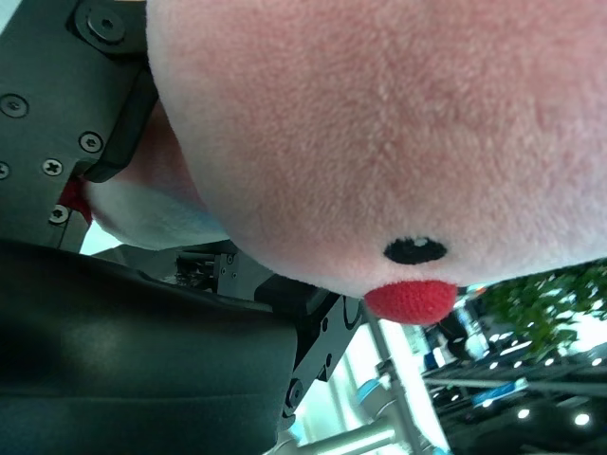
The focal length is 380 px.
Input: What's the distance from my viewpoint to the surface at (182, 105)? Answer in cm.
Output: Looks like 6.4 cm.
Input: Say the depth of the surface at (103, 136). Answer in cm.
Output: It's 6.6 cm away.
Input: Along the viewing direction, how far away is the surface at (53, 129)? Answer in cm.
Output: Roughly 6.1 cm from the viewpoint.
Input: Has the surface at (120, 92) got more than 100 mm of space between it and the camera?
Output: Nope
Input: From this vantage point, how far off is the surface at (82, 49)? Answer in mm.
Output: The camera is 62 mm from the surface at (82, 49).
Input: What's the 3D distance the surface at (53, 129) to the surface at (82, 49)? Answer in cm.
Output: I get 1.4 cm.
